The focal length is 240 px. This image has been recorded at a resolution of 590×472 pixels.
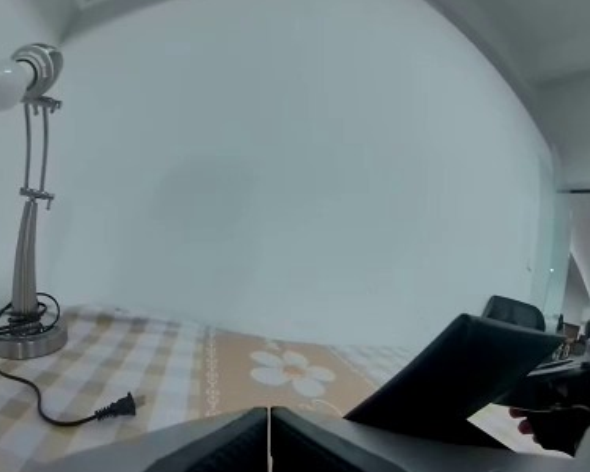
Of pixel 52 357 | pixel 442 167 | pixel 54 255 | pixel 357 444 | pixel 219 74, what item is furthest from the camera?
pixel 442 167

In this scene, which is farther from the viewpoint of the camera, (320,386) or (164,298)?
(164,298)

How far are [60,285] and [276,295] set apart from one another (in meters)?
0.53

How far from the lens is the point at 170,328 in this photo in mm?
444

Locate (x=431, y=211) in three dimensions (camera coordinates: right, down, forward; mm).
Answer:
(476, -100, 801)

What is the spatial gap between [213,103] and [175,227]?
1.048 feet

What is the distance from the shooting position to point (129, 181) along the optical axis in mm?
470

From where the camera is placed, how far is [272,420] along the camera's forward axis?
0.270 ft

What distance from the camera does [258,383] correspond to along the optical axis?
0.33 meters

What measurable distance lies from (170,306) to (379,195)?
648 mm

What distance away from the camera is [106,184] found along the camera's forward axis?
1.474ft

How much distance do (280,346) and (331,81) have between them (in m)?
0.75

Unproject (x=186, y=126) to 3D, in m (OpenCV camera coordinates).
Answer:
(-0.246, -0.268, 0.523)

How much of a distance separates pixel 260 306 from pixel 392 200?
1.668 ft

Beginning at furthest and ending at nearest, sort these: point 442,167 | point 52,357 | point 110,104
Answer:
1. point 442,167
2. point 110,104
3. point 52,357

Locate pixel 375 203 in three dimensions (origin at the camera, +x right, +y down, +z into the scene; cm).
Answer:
(23.5, -9.9, 70.4)

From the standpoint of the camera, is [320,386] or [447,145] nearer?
[320,386]

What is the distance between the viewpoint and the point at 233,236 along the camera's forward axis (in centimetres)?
55.0

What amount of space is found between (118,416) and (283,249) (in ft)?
1.59

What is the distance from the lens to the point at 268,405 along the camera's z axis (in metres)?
0.28

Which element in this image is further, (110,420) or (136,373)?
(136,373)

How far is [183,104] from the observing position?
522mm

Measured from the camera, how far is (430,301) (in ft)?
2.61
